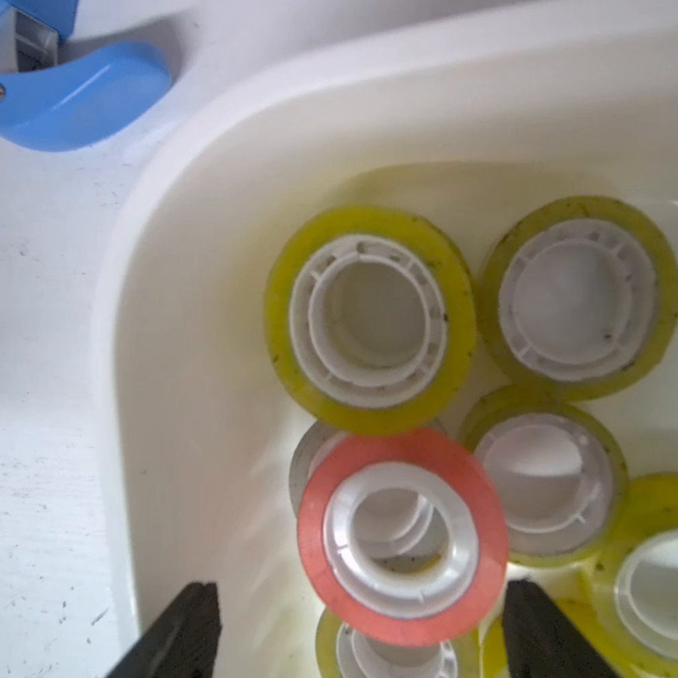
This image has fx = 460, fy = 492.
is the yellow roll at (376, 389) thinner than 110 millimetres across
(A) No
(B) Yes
(B)

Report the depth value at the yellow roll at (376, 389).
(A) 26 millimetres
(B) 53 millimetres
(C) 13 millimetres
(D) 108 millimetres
(D)

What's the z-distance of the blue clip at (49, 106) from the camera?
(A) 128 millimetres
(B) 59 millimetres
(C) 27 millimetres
(A)

